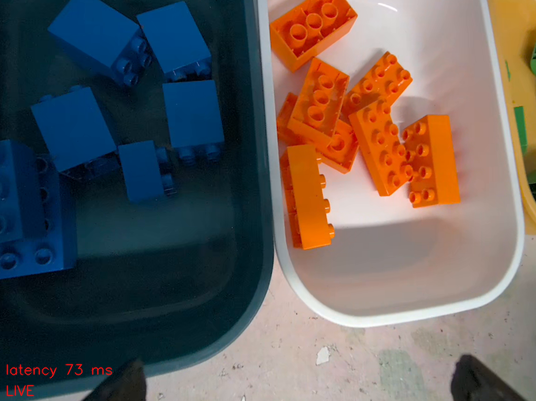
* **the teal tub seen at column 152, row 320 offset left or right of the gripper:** 8.9 centimeters left
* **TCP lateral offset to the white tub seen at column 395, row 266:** 7.9 centimeters right
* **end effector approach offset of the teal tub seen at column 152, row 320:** 8.1 centimeters
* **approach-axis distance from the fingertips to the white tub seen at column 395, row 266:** 13.2 centimeters
